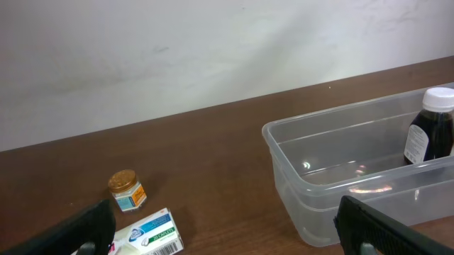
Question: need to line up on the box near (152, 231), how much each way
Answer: 0.085 m to the left, 0.148 m down.

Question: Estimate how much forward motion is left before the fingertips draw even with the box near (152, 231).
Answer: Roughly 0.110 m.

